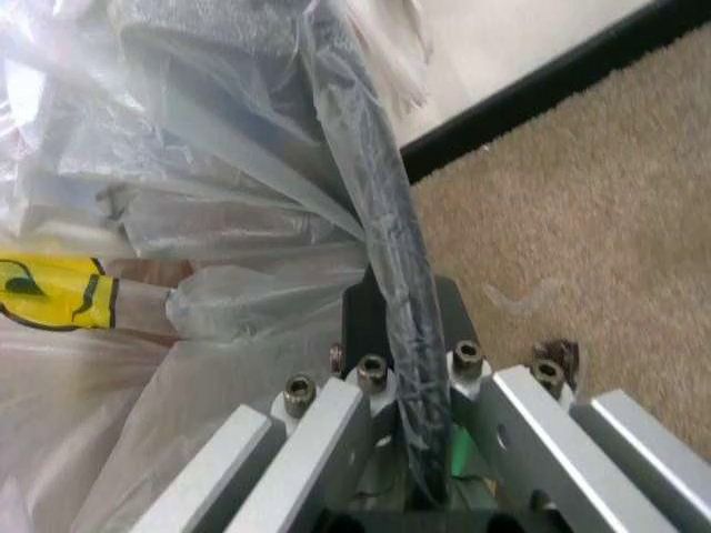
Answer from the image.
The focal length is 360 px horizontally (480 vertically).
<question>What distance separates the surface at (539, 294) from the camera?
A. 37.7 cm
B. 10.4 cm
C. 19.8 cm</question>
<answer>A</answer>
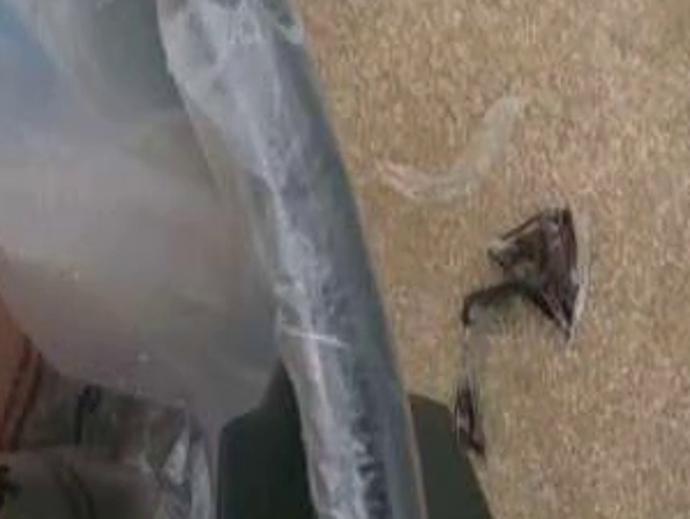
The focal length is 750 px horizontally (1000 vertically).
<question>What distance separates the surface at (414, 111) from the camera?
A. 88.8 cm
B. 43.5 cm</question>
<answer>B</answer>
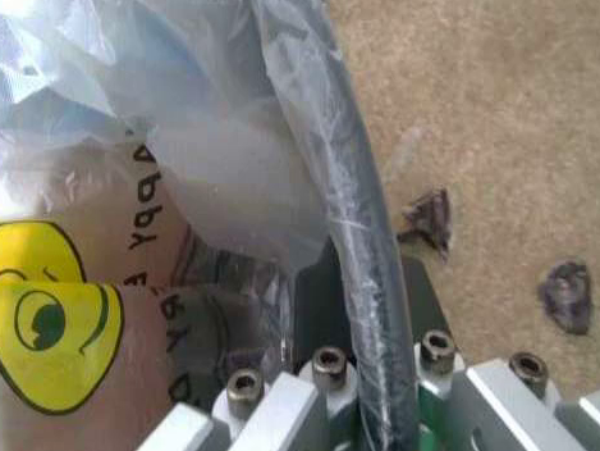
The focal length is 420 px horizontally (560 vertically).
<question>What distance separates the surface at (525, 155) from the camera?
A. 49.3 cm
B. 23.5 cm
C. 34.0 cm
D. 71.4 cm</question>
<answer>C</answer>
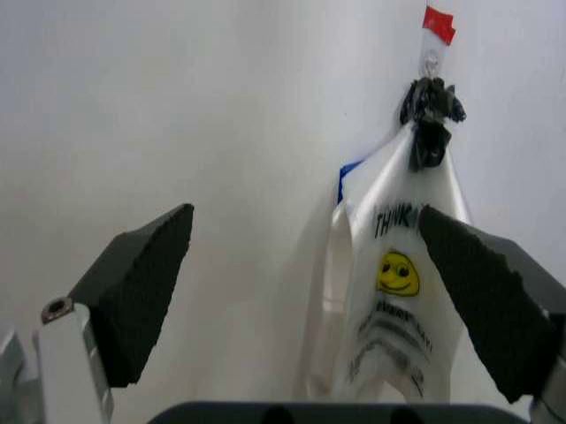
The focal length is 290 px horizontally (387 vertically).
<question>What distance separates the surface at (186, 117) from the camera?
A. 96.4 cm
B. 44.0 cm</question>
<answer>B</answer>
